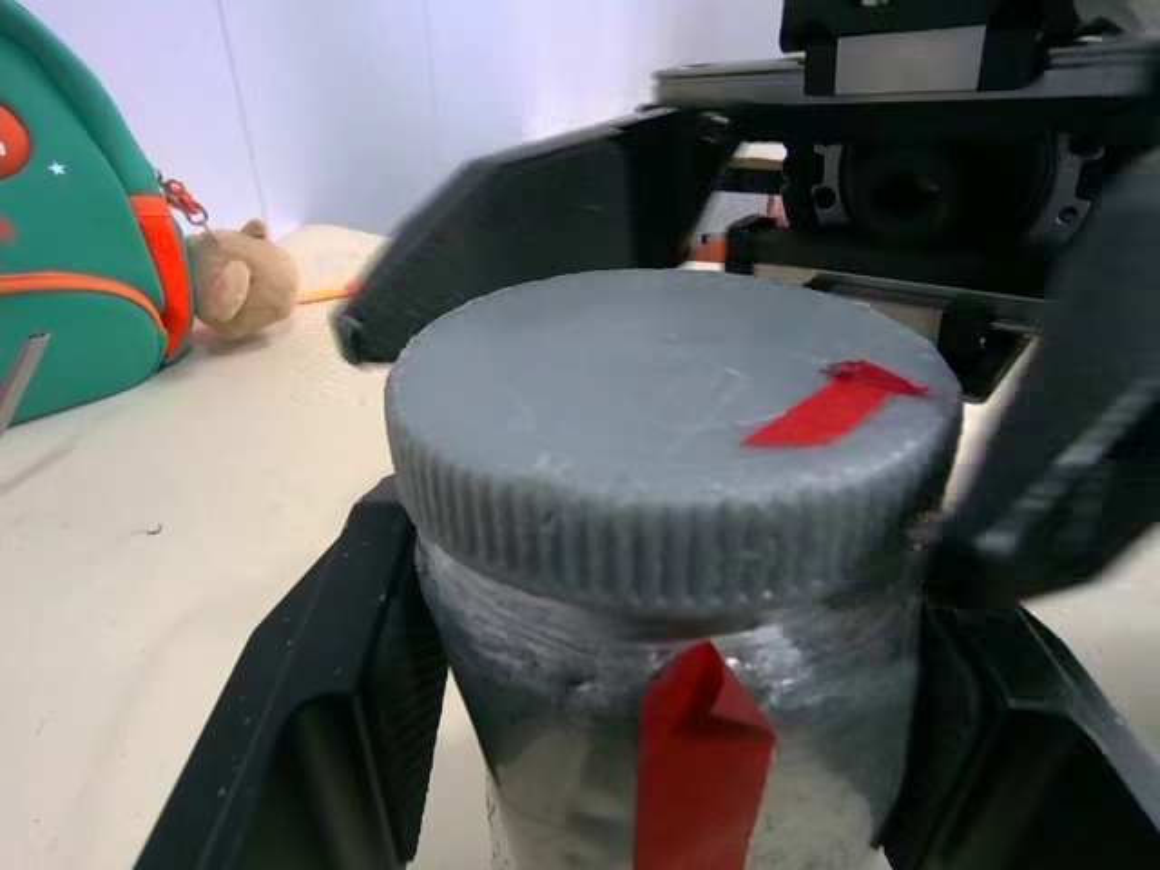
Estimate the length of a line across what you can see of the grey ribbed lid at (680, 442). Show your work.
Actual size ≈ 4.6 cm
Edge pixels: (392, 442), (954, 442)
Apparent size = 954 - 392 = 562 px
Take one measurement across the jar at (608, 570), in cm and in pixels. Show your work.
Actual size ≈ 4.3 cm
Edge pixels: (421, 570), (914, 570)
Apparent size = 914 - 421 = 493 px
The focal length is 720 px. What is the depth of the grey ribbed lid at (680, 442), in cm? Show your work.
Distance from the camera = focal length · actual size / apparent size = 720 · 4.6 / 562 = 5.9 cm
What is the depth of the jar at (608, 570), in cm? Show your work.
Distance from the camera = focal length · actual size / apparent size = 720 · 4.3 / 493 = 6.3 cm
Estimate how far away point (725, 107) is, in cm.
11.7
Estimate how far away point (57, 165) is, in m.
0.399
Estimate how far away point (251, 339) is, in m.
0.499
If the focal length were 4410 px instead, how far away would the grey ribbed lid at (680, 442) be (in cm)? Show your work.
Distance from the camera = focal length · actual size / apparent size = 4410 · 4.6 / 562 = 36.1 cm
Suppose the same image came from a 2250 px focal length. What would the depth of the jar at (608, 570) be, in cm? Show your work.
Distance from the camera = focal length · actual size / apparent size = 2250 · 4.3 / 493 = 19.6 cm
